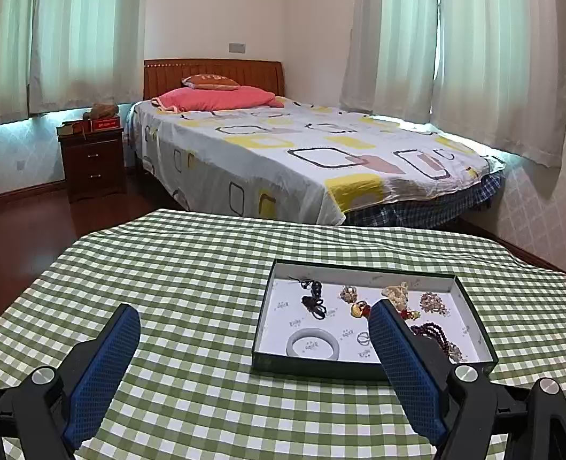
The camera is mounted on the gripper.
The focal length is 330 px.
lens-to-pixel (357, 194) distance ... 3 feet
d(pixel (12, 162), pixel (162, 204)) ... 4 feet
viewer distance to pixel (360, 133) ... 5 feet
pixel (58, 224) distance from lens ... 5 feet
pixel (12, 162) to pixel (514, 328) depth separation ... 4 feet
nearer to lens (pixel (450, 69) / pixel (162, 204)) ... pixel (450, 69)
